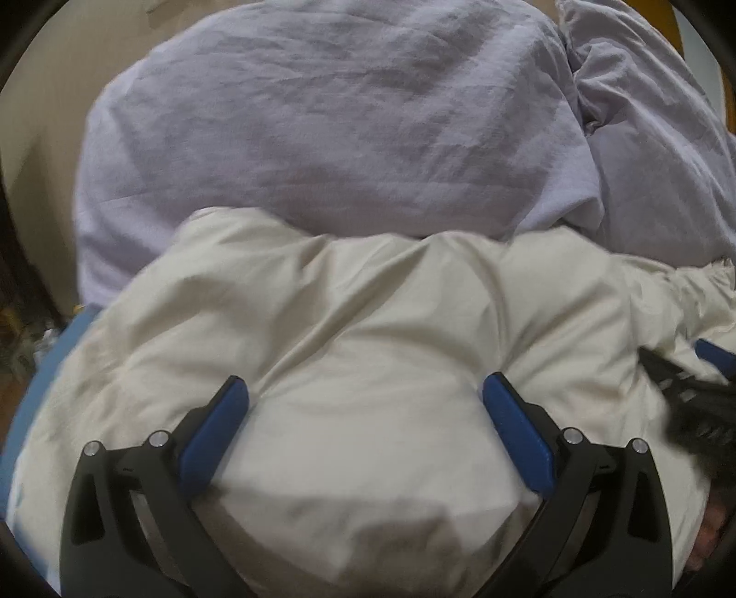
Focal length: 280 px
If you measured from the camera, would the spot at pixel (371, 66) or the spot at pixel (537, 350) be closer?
the spot at pixel (537, 350)
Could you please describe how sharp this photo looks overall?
Somewhat soft and blurry
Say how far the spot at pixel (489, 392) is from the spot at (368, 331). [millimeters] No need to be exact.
approx. 56 mm
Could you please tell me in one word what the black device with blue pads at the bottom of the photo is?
Gripper
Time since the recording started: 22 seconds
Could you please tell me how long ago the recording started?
22 seconds ago
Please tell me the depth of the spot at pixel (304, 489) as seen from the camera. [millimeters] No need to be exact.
approx. 78 mm
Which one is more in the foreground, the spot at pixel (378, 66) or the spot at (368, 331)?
the spot at (368, 331)
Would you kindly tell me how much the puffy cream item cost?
I'm sorry, but its price can't be told from the photo.
